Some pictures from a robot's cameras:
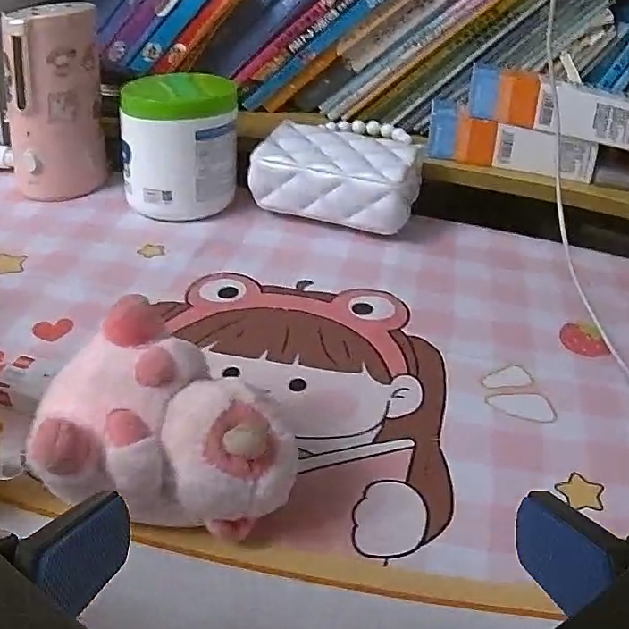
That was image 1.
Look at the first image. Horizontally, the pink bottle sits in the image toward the left.
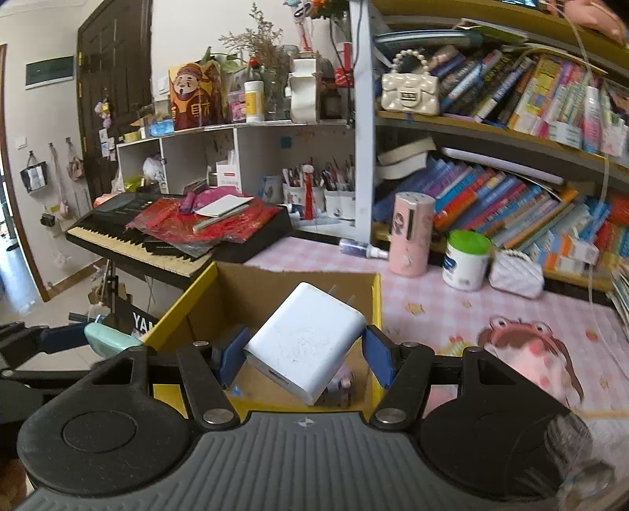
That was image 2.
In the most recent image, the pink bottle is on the right.
